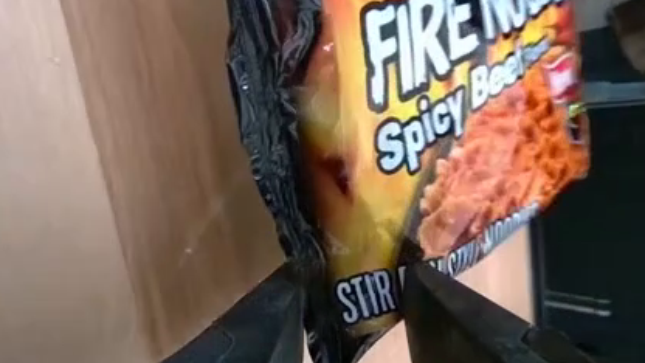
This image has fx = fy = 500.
How far back from the lens is pixel <107, 31> (inches)? Tell me briefly.
=> Approximately 3.3 in.
Depth of pixel <399, 90> minus depth of pixel <513, 332> (inches)? Tell me briefly.
=> by 1.2 in
Of pixel <492, 321> and pixel <425, 225>, which sits deeper in the scene? Tell me briefly.
=> Probably pixel <425, 225>.
Quick one: depth of pixel <48, 217> (inches)? Answer in a sentence.
=> It's roughly 3.0 in from the lens.
Between pixel <48, 217> and pixel <399, 90>, how far is it (inches)? Answer in a sentence.
=> That's roughly 2.7 in.
what is distance between pixel <425, 225> and pixel <50, 351>
I need it in inches. Tell me briefly.
=> Roughly 2.9 in.
Please compute the straight-line distance between pixel <513, 332> and pixel <107, 31>. I need it in inches. Answer in a sentence.
=> It comes to 3.1 in.
I'd like the distance from the camera to pixel <50, 351>. I need it in inches. Tell me briefly.
=> Somewhere near 3.0 in.
